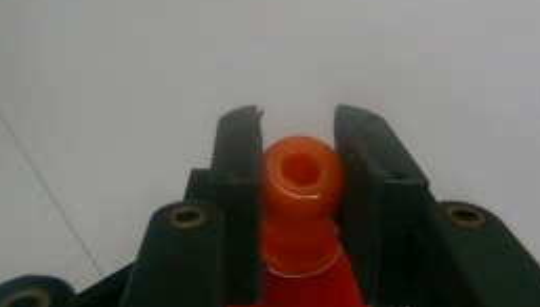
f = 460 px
How much distance separates the camera from pixel x=177, y=139? Report lengths in metres. Roughly is fine. Answer in JSON.
Answer: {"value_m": 0.18}
please estimate depth for the orange stamp near x=299, y=192
Report lengths in metres. Roughly is fine. Answer in JSON.
Answer: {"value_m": 0.09}
Tell me the distance from the camera to pixel x=47, y=177. Report lengths in metres. Roughly is fine. Answer in JSON.
Answer: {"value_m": 0.17}
Let me know the depth of pixel x=499, y=80. Report lengths in metres. Roughly is fine. Answer in JSON.
Answer: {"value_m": 0.18}
What depth would a depth sensor at the camera report for pixel x=513, y=11? Report lengths in metres. Roughly is fine. Answer in JSON.
Answer: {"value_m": 0.21}
From where this photo was taken, how far away is pixel x=13, y=57? Report lengths in metres. Roughly is fine. Answer in JSON.
Answer: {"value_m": 0.21}
